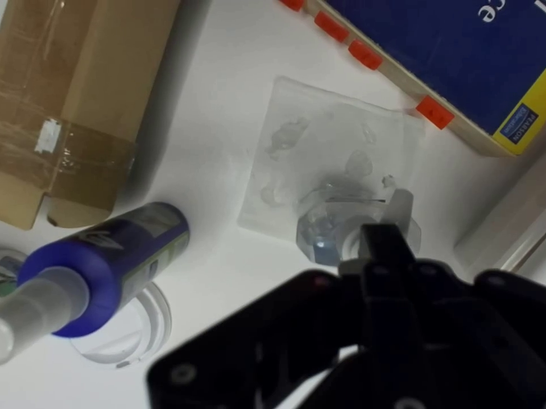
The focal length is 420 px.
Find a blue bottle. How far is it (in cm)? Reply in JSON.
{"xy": [83, 276], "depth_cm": 20.1}
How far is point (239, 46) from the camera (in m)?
0.311
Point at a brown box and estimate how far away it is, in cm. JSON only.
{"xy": [45, 81], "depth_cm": 26.4}
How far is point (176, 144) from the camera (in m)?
0.323
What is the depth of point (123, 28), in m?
0.258
